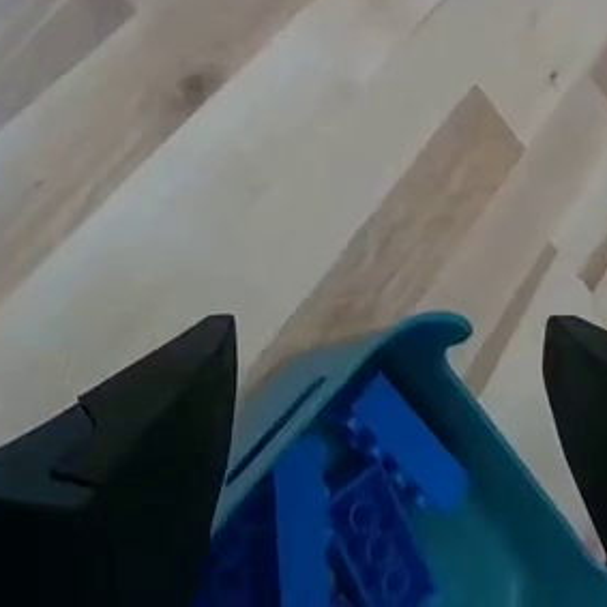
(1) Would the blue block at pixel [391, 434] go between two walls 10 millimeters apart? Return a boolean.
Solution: false
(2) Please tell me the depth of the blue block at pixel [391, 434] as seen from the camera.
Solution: 0.270 meters
